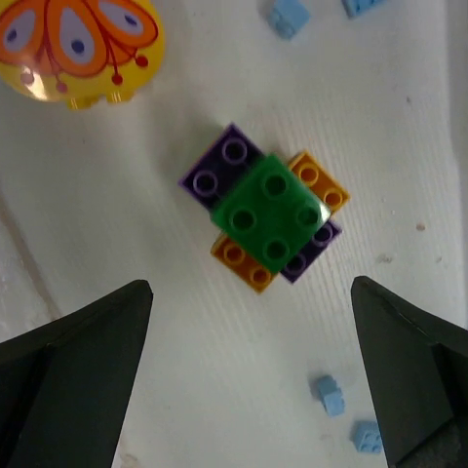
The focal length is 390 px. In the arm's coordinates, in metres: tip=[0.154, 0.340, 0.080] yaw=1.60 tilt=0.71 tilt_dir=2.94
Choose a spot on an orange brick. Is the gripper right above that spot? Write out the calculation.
Orange brick: at (304, 166)
Where the gripper would land: (241, 268)
Offset right in the picture ≈ 0.028 m
Offset up in the picture ≈ 0.045 m
Picture right, in the arm's axes = (cos(yaw), sin(yaw)) = (cos(1.60), sin(1.60)) = (-0.029, 1.000)
Picture up, in the arm's axes = (-sin(yaw), cos(yaw)) = (-1.000, -0.029)
Move = offset right * picture right + offset up * picture up = 0.028 * (-0.029, 1.000) + 0.045 * (-1.000, -0.029) = (-0.046, 0.027) m
Target = tip + move = (0.154, 0.340) + (-0.046, 0.027) = (0.108, 0.367) m
Length of the move = sqrt((-0.046)^2 + 0.027^2) = 0.053 m
Lined up (within 0.02 m)? 0.053 >= 0.02, so no
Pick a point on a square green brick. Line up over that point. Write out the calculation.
Square green brick: at (269, 214)
Where the gripper would land: (241, 268)
Offset right in the picture ≈ 0.005 m
Offset up in the picture ≈ 0.029 m
Picture right, in the arm's axes = (cos(yaw), sin(yaw)) = (cos(1.60), sin(1.60)) = (-0.029, 1.000)
Picture up, in the arm's axes = (-sin(yaw), cos(yaw)) = (-1.000, -0.029)
Move = offset right * picture right + offset up * picture up = 0.005 * (-0.029, 1.000) + 0.029 * (-1.000, -0.029) = (-0.029, 0.004) m
Target = tip + move = (0.154, 0.340) + (-0.029, 0.004) = (0.125, 0.344) m
Length of the move = sqrt((-0.029)^2 + 0.004^2) = 0.029 m
Lined up before moving (within 0.02 m)? 0.029 >= 0.02, so no
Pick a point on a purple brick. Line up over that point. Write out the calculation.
Purple brick: at (233, 155)
Where the gripper would land: (241, 268)
Offset right in the picture ≈ -0.005 m
Offset up in the picture ≈ 0.049 m
Picture right, in the arm's axes = (cos(yaw), sin(yaw)) = (cos(1.60), sin(1.60)) = (-0.029, 1.000)
Picture up, in the arm's axes = (-sin(yaw), cos(yaw)) = (-1.000, -0.029)
Move = offset right * picture right + offset up * picture up = -0.005 * (-0.029, 1.000) + 0.049 * (-1.000, -0.029) = (-0.049, -0.006) m
Target = tip + move = (0.154, 0.340) + (-0.049, -0.006) = (0.105, 0.334) m
Length of the move = sqrt((-0.049)^2 + (-0.006)^2) = 0.049 m
Lined up before moving (within 0.02 m)? 0.049 >= 0.02, so no
